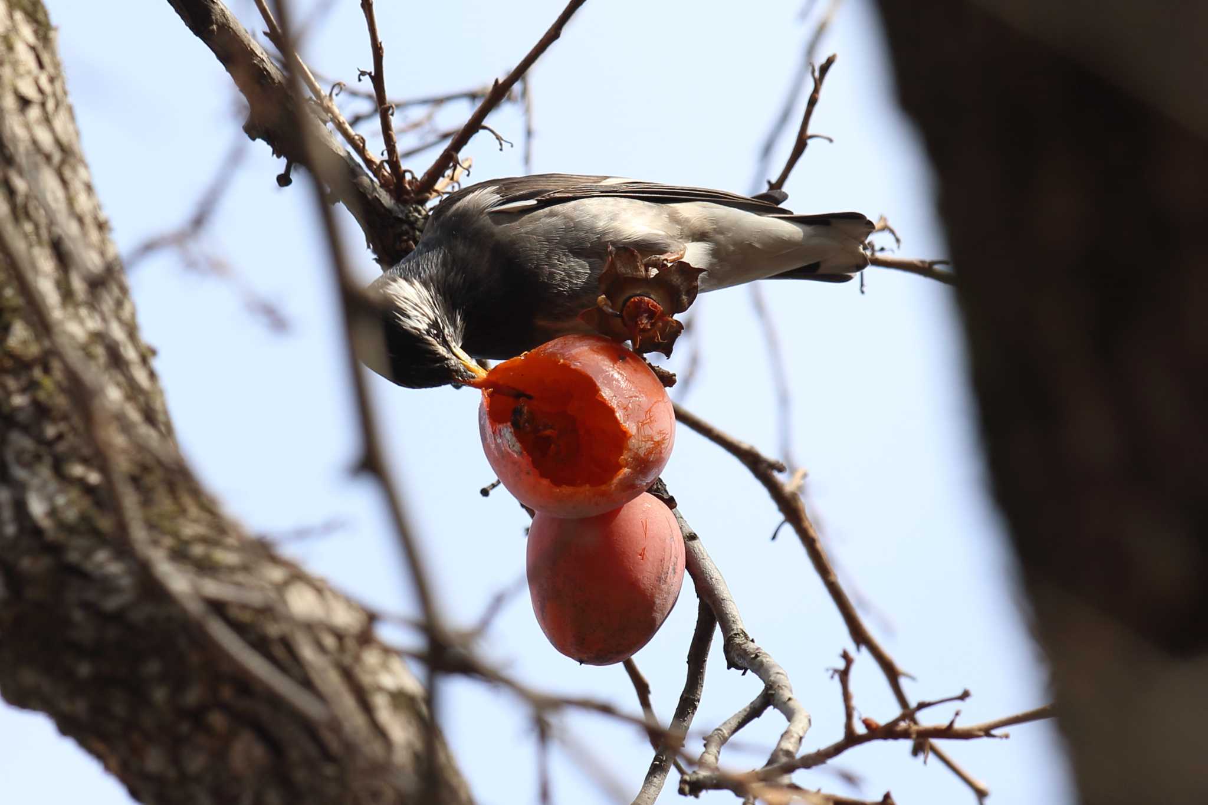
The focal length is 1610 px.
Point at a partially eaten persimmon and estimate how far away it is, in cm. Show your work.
Pixel: (576, 425)
Edges: (480, 418), (673, 432)
Apparent span = √((673 − 480)² + (432 − 418)²) = 194 px
Real span ≈ 6.2 cm
Distance from the camera = focal length × real span ÷ apparent span = 1610 × 6.2 ÷ 194 = 51.5 cm
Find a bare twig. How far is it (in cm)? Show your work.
Pixel: (820, 561)
Edges: (679, 406), (980, 793)
Apparent span = √((980 − 679)² + (793 − 406)²) = 490 px
Real span ≈ 18.5 cm
Distance from the camera = focal length × real span ÷ apparent span = 1610 × 18.5 ÷ 490 = 60.8 cm
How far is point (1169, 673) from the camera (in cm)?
31.8
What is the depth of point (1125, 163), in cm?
32.1
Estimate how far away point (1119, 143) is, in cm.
32.1
